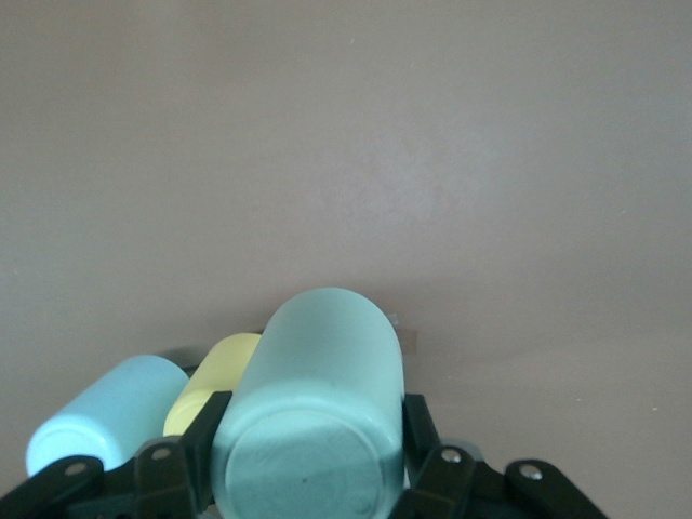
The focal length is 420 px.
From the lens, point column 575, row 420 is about 39 cm away.
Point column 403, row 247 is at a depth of 38 cm.
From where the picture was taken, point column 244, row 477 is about 12 cm away.
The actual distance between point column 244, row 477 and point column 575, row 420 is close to 37 cm.
